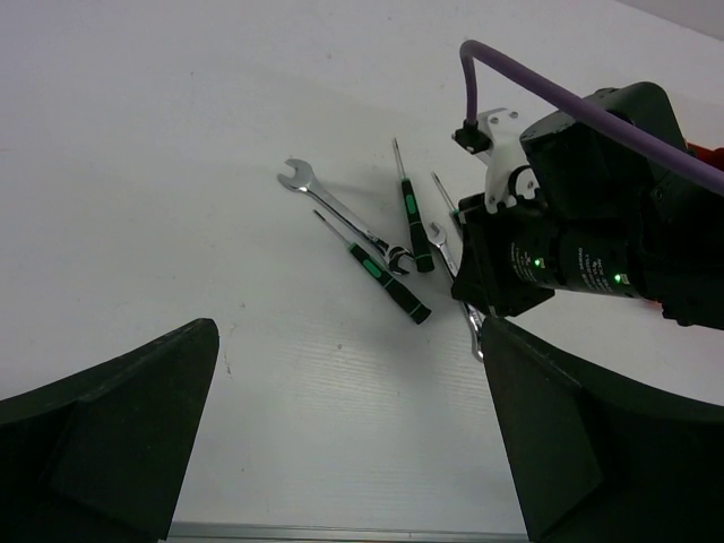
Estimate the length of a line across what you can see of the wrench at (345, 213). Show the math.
Real size ≈ 12.8 cm
Opposite edges: (296, 174), (401, 258)
Size in the image = √((401 - 296)² + (258 - 174)²) = 134 px
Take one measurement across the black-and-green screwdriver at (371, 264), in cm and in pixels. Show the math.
Real size ≈ 14.1 cm
Opposite edges: (318, 211), (425, 318)
Size in the image = √((425 - 318)² + (318 - 211)²) = 151 px
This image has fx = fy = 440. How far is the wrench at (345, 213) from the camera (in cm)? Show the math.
Depth = focal length · real size / size in the image = 440 · 12.8 / 134 = 42.0 cm
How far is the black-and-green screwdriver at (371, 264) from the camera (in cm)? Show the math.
Depth = focal length · real size / size in the image = 440 · 14.1 / 151 = 41.1 cm
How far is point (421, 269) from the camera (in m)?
0.42
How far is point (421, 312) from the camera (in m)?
0.41
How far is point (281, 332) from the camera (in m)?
0.38
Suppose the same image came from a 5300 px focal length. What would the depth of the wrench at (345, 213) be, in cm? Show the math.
Depth = focal length · real size / size in the image = 5300 · 12.8 / 134 = 506.3 cm
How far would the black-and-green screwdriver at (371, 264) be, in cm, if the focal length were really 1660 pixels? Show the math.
Depth = focal length · real size / size in the image = 1660 · 14.1 / 151 = 155.0 cm
